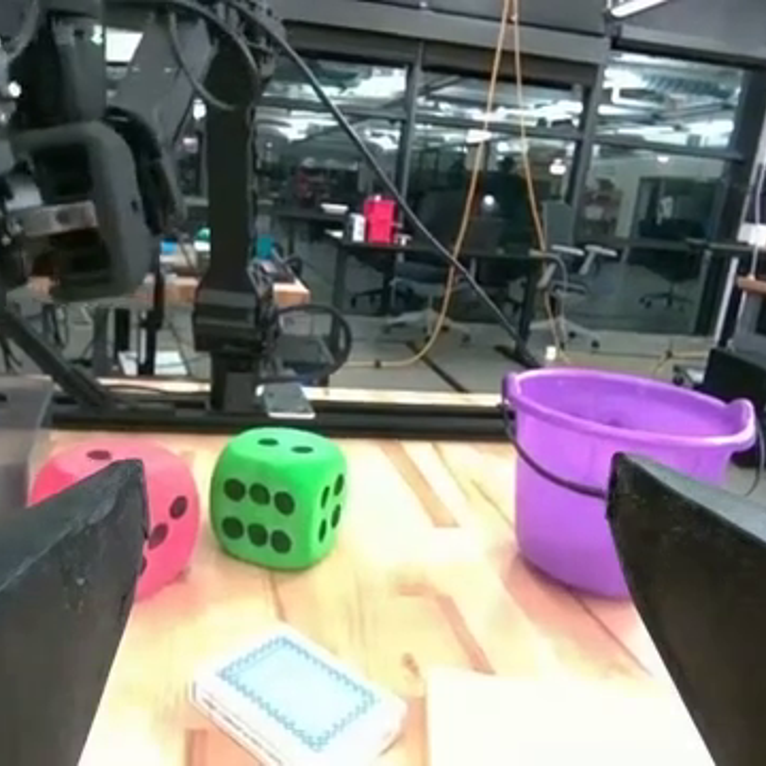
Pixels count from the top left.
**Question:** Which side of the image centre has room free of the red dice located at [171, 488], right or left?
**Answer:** Right.

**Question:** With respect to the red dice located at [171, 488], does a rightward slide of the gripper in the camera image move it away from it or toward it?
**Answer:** Away from it.

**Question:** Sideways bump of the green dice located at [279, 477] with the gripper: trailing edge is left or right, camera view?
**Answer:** Right.

